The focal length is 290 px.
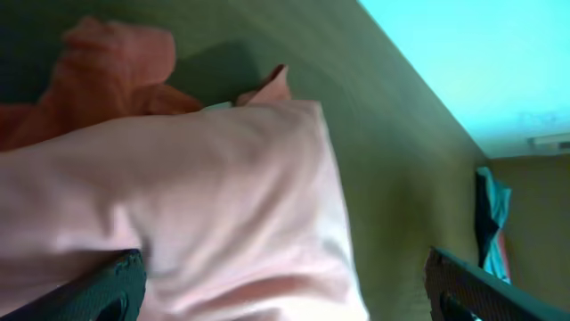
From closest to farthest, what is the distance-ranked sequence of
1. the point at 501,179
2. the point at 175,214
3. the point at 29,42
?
the point at 175,214 < the point at 29,42 < the point at 501,179

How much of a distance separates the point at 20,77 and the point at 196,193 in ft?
0.360

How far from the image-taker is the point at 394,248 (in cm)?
39.4

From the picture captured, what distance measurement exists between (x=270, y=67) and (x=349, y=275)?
181 mm

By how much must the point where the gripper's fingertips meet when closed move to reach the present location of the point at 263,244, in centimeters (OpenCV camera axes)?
(-0.8, -0.1, 1.7)

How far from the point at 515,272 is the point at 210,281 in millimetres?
1179

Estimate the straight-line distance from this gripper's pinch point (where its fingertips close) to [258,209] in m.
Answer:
0.023

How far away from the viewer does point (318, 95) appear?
0.992 ft

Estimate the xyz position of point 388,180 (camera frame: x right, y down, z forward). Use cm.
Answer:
(14.5, 2.7, 40.5)

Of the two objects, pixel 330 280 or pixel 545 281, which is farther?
pixel 545 281

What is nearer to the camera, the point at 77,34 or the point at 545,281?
the point at 77,34

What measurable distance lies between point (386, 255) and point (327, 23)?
296 millimetres

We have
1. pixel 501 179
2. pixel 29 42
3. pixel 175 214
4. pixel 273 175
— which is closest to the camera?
pixel 175 214

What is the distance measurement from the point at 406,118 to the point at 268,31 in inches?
12.40

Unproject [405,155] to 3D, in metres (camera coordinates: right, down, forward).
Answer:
(0.191, -0.009, 0.460)

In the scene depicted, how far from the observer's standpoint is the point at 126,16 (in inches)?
6.64

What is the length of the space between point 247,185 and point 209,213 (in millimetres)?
17

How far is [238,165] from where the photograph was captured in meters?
0.107

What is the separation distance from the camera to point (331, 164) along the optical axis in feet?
0.482

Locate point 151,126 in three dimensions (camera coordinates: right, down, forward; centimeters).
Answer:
(-4.8, -1.3, 10.3)

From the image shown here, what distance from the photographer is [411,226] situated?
0.445 metres

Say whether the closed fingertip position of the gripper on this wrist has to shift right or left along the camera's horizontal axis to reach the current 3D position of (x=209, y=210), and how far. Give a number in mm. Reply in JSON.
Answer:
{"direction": "left", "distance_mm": 25}

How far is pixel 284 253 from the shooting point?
0.120 metres

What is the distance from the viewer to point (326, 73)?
31.9 centimetres

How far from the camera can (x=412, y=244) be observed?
1.442 ft

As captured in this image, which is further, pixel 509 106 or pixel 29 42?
pixel 509 106

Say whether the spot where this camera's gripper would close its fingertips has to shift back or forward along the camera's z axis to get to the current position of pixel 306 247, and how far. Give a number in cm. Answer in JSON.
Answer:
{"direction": "forward", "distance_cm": 3.3}
